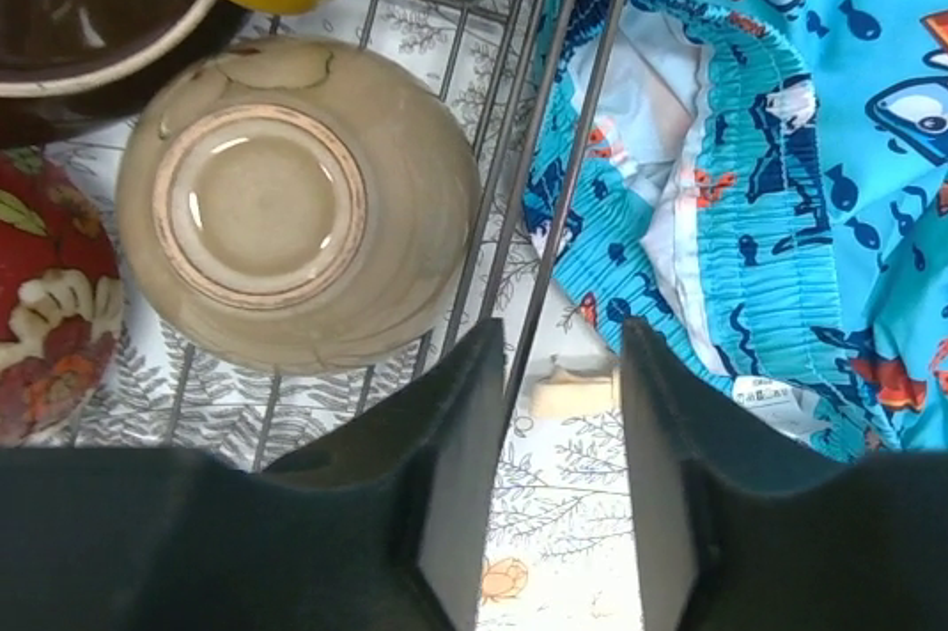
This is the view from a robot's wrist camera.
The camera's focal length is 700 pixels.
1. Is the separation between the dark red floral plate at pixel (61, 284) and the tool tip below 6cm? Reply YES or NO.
NO
